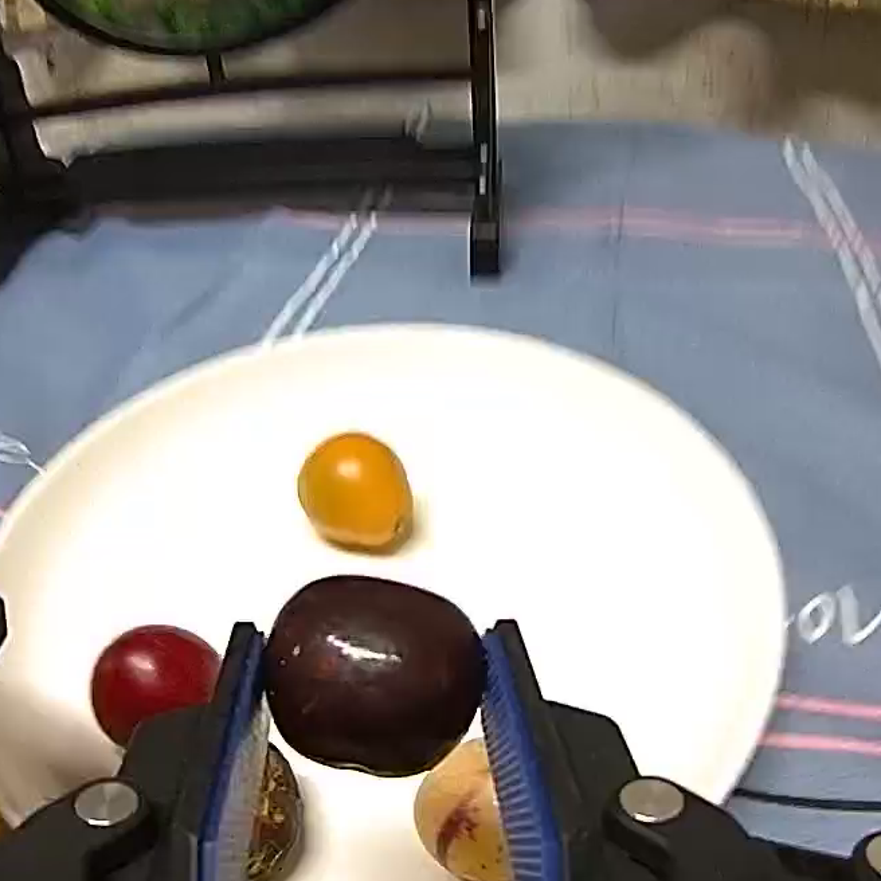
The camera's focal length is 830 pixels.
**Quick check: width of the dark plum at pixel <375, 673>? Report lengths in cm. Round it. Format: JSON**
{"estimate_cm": 3}

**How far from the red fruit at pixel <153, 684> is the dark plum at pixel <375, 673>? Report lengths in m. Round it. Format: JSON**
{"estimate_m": 0.13}

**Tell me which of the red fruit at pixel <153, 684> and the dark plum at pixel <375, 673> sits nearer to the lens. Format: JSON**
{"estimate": "dark plum"}

